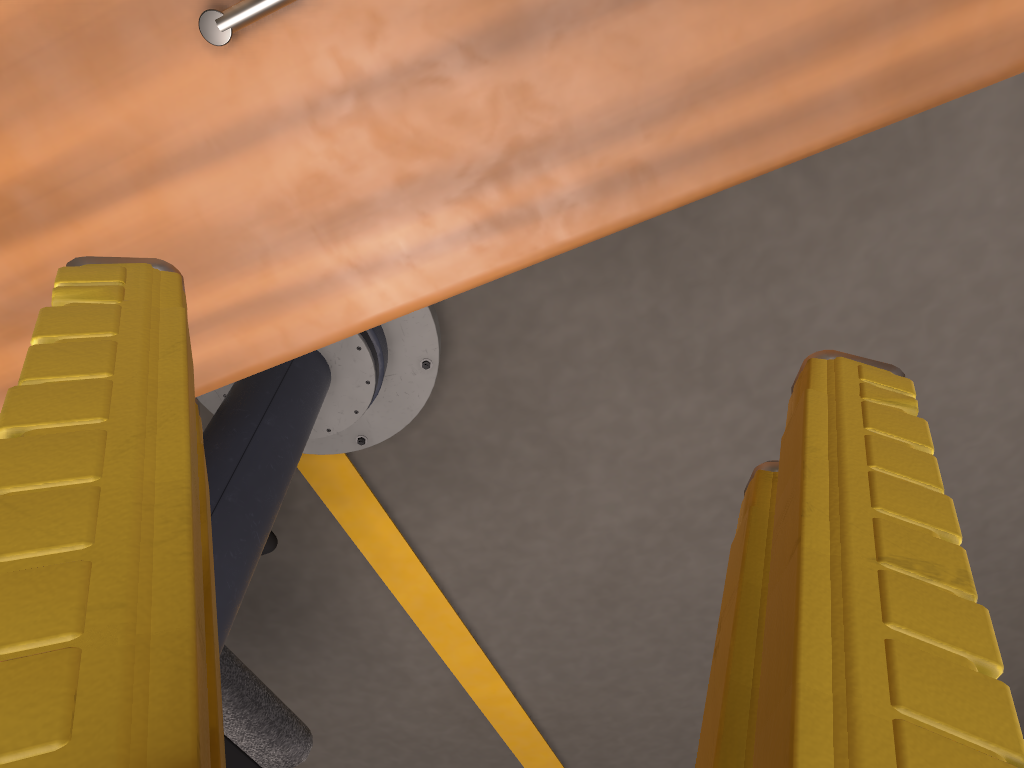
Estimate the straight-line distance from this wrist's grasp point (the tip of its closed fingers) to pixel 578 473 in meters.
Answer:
1.463

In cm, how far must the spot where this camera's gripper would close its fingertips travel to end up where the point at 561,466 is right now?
144.5

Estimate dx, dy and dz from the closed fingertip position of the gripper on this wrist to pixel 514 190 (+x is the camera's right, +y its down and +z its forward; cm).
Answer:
(0.5, -11.0, 23.2)

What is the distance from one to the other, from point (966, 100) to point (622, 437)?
88.5 cm

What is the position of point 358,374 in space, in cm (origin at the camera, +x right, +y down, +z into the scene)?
(-28.8, -1.8, 127.3)

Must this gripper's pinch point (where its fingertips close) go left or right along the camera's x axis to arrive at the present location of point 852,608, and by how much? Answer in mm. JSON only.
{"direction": "right", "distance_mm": 45}

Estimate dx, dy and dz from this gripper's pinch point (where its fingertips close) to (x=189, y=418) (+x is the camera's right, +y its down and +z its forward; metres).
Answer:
(-0.040, 0.003, -0.054)

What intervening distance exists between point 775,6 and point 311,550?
64.48 inches

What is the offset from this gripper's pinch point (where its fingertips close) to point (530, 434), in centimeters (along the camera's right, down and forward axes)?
(4.6, 11.2, 137.8)

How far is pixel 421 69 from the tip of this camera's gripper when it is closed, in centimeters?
26.0

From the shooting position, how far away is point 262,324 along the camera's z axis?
0.422 metres

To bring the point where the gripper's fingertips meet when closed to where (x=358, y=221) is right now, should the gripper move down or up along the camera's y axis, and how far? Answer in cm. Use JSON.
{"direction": "up", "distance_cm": 9.5}

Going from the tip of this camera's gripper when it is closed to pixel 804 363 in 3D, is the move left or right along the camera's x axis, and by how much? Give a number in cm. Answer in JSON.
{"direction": "right", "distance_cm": 6.5}

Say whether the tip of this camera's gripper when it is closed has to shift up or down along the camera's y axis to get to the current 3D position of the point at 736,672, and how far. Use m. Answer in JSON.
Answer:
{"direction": "down", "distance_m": 0.044}

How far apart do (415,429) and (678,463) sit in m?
0.611

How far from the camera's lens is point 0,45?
0.338m

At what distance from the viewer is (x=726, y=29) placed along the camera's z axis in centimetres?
33.6

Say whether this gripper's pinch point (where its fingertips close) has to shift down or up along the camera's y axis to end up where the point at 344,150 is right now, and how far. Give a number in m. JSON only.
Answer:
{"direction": "up", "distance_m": 0.128}

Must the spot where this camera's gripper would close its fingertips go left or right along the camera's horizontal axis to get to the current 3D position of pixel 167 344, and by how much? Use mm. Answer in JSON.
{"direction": "left", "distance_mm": 50}

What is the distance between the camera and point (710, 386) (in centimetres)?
146.0
